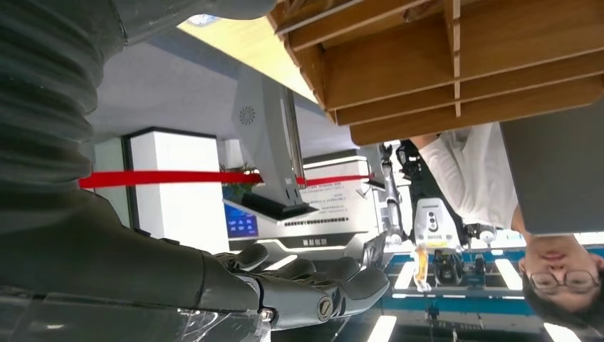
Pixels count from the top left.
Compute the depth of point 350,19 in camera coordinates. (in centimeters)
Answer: 18.9 centimeters.
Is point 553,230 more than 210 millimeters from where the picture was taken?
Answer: Yes.
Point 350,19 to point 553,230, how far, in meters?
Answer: 0.259 meters.
